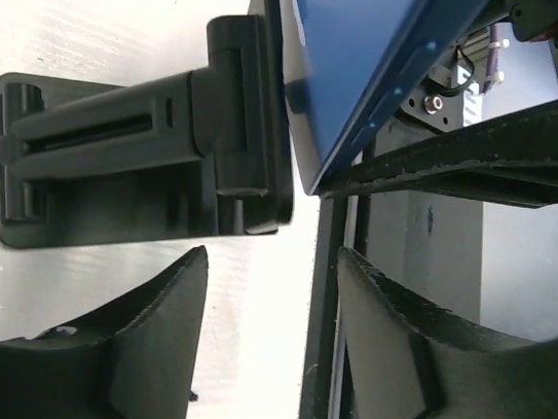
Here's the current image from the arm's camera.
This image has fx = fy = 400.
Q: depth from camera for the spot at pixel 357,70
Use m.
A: about 0.065 m
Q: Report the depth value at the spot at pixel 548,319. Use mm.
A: about 390 mm
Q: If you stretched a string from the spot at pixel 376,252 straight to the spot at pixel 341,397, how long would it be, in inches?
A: about 3.6 in
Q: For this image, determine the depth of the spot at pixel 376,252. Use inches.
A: about 10.5 in
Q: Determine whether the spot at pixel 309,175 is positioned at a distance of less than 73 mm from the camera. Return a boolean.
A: false
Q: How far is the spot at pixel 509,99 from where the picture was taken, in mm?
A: about 391 mm
